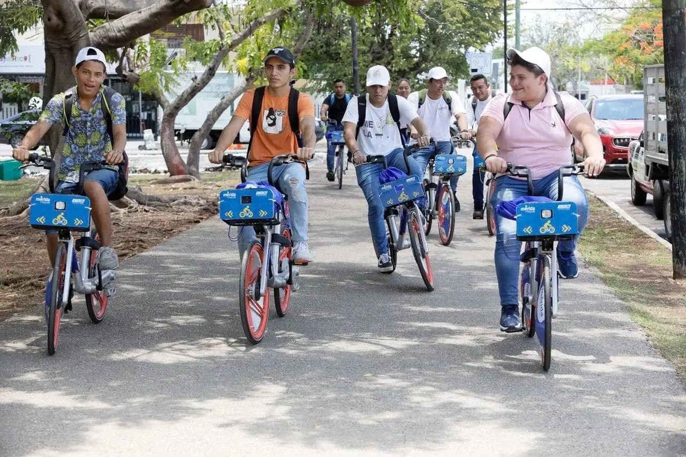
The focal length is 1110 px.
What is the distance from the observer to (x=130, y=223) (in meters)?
14.1

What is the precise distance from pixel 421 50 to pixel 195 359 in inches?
1575

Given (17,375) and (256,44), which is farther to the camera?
(256,44)

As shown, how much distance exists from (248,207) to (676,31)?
4.61m

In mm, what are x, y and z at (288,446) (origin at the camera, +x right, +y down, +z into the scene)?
(-234, 939, 4785)

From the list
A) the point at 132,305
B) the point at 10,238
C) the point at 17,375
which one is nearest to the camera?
the point at 17,375

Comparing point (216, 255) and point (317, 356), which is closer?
point (317, 356)

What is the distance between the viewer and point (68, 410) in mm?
5387

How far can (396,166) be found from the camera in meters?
9.92

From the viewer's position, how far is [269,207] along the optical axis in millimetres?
6895

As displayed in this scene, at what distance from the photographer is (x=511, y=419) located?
5188mm

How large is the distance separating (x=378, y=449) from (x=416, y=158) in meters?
7.93

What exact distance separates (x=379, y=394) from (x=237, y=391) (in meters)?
0.73

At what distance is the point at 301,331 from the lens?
289 inches

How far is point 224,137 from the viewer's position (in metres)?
7.70

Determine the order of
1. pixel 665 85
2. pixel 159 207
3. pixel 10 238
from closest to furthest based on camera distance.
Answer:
pixel 665 85, pixel 10 238, pixel 159 207

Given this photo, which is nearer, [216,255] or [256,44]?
[216,255]

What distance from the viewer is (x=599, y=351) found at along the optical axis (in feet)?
22.0

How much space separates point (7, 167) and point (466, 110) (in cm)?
602

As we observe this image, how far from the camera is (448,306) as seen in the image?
27.1 feet

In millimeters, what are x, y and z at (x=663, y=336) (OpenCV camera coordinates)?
(2049, 688, 7105)

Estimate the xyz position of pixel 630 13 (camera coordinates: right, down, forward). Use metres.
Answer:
(10.37, -7.75, 40.12)

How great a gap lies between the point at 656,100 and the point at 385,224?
6.13 m
